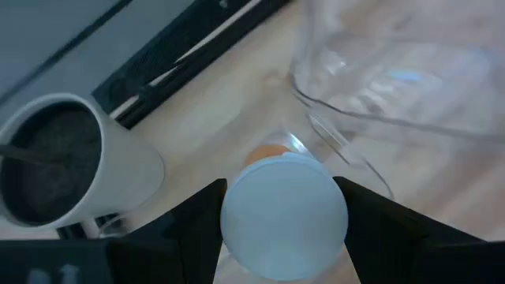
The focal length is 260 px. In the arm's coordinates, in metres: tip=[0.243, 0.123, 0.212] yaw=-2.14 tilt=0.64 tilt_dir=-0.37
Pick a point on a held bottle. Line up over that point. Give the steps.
Held bottle: pixel (282, 214)
Where the gripper would land: (278, 189)
Gap right in the picture ≈ 0.002 m
Gap up in the picture ≈ -0.011 m
Picture right, in the arm's axes = (cos(yaw), sin(yaw)) = (cos(-2.14), sin(-2.14)) = (-0.539, -0.842)
Picture up, in the arm's axes = (-sin(yaw), cos(yaw)) = (0.842, -0.539)
Move = gap right × picture right + gap up × picture up = 0.002 × (-0.539, -0.842) + (-0.011) × (0.842, -0.539) = (-0.010, 0.004) m
New position = tip + move = (0.243, 0.123) + (-0.010, 0.004) = (0.233, 0.127) m
Distance to move = √((-0.010)² + 0.004²) = 0.011 m
Lined up before the move (within 0.02 m)? 0.011 < 0.02, so yes
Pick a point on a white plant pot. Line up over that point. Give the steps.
White plant pot: pixel (69, 167)
Where the gripper would land: (278, 189)
Gap right in the picture ≈ -0.205 m
Gap up in the picture ≈ 0.034 m
Picture right, in the arm's axes = (cos(yaw), sin(yaw)) = (cos(-2.14), sin(-2.14)) = (-0.539, -0.842)
Picture up, in the arm's axes = (-sin(yaw), cos(yaw)) = (0.842, -0.539)
Move = gap right × picture right + gap up × picture up = -0.205 × (-0.539, -0.842) + 0.034 × (0.842, -0.539) = (0.139, 0.154) m
New position = tip + move = (0.243, 0.123) + (0.139, 0.154) = (0.382, 0.277) m
Distance to move = √(0.139² + 0.154²) = 0.207 m
Lined up before the move (within 0.02 m)? 0.207 ≥ 0.02, so no
